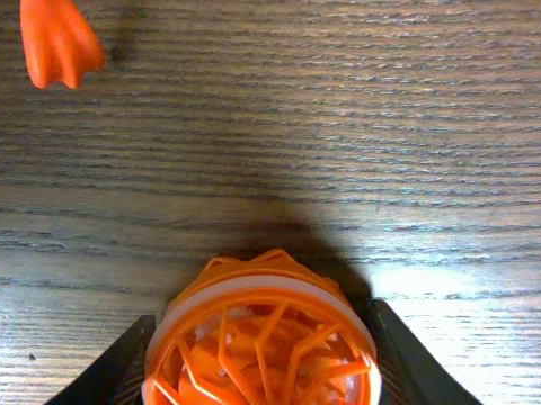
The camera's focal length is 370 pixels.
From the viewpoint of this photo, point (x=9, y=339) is 4 inches away.
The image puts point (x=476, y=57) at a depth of 4 inches.
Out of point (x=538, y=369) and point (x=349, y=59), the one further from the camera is point (x=538, y=369).
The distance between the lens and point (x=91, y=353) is 4 inches.
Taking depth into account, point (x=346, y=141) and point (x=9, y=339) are 4 inches apart.
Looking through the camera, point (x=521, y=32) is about 4 inches away.
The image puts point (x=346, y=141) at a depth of 4 inches.
